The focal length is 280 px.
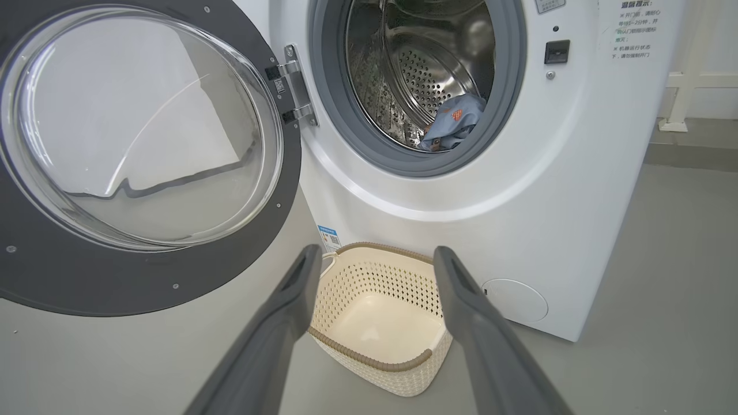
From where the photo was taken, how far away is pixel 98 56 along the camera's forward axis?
300mm

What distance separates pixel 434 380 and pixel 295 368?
0.825 ft

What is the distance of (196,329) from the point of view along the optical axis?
25.32 inches

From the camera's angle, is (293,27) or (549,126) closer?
(549,126)

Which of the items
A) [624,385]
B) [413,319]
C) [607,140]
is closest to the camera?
[607,140]

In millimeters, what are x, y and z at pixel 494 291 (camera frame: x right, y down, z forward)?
(212, 143, 466)

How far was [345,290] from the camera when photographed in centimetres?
59.6

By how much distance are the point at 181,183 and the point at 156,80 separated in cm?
13.2

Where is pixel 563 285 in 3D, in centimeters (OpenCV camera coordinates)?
(27.1, 11.1, 38.4)

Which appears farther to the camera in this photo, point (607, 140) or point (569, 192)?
point (569, 192)

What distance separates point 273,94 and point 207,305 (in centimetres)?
53.8

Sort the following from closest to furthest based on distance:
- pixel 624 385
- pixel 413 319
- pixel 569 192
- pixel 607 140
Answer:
pixel 607 140
pixel 569 192
pixel 624 385
pixel 413 319

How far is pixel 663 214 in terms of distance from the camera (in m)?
0.633

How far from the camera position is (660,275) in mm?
509

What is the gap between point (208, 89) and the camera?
1.281ft

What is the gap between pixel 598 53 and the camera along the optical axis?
0.240 metres

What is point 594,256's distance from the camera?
0.338 meters

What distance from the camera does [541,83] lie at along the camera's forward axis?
0.292 meters

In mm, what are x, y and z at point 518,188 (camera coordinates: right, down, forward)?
(192, -22, 356)

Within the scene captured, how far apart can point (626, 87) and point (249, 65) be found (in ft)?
1.479

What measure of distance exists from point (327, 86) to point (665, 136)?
0.897 metres

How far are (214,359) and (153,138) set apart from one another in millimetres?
459

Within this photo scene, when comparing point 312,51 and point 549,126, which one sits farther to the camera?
point 312,51
